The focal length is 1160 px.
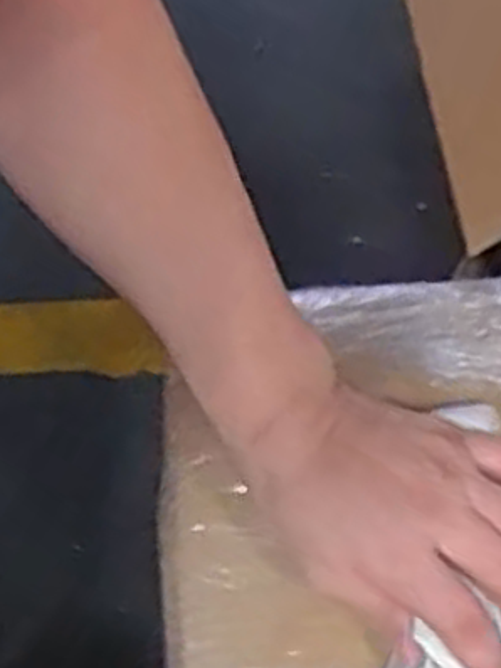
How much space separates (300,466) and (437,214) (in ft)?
3.963

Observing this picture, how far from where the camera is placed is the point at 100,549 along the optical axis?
1.410 metres

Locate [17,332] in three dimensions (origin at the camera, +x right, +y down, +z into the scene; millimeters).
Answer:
(-306, -1, 1550)

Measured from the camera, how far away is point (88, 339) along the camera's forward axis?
154.5cm

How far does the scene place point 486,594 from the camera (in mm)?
510

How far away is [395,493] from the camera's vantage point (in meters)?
0.505

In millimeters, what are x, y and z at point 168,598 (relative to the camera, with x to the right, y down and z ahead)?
(-41, 134, 586)

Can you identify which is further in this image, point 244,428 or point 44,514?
point 44,514

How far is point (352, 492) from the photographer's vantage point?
0.506 m

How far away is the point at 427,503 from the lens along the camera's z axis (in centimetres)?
50.2

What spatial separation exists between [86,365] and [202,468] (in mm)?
918

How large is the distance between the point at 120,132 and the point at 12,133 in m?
0.045

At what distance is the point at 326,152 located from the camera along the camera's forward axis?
174.7 cm

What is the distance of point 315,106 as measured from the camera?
174.3cm

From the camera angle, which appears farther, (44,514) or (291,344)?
(44,514)

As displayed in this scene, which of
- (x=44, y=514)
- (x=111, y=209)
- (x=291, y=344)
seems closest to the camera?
(x=111, y=209)

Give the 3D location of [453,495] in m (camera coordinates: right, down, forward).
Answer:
(0.090, 0.071, 0.505)

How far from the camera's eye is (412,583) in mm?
497

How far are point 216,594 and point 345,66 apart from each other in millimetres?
1246

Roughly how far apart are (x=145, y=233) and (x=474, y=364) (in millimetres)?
239

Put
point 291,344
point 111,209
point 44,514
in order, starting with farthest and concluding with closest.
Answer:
point 44,514
point 291,344
point 111,209

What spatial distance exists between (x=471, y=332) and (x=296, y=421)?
17.6 cm

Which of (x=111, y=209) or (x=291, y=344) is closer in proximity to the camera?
(x=111, y=209)
